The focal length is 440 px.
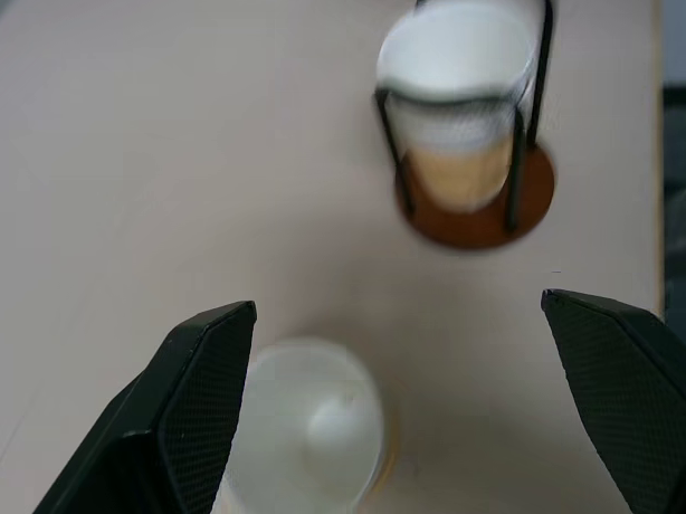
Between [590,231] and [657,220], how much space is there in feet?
0.127

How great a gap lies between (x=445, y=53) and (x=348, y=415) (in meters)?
0.198

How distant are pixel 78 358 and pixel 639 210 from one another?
0.400 m

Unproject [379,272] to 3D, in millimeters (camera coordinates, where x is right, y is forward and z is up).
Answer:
(24, 289, -10)

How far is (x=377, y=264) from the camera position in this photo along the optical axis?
0.291 meters

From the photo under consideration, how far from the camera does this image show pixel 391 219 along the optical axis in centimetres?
30.2

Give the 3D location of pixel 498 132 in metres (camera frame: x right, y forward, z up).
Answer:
(0.074, 0.208, 0.059)

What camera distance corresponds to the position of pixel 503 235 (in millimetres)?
270

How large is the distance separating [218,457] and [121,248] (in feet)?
1.074

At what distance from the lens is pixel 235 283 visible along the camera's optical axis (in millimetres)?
316

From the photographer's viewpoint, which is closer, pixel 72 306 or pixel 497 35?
pixel 497 35

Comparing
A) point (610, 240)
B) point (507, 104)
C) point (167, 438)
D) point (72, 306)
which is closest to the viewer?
point (167, 438)

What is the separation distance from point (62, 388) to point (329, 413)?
0.214 m

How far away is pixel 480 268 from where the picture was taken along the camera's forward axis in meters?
0.271

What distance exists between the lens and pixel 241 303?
0.323 feet

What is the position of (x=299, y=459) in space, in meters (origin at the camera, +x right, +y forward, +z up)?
(-0.023, 0.239, -0.111)

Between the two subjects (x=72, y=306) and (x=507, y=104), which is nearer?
(x=507, y=104)

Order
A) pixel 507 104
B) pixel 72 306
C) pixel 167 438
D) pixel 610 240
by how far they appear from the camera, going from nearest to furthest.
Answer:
pixel 167 438 < pixel 507 104 < pixel 610 240 < pixel 72 306

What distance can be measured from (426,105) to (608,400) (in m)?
0.148

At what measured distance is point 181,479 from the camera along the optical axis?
0.212 ft

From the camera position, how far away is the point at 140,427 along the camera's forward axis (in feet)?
0.194

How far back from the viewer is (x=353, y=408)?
9.86 inches

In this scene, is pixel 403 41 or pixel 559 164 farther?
pixel 559 164
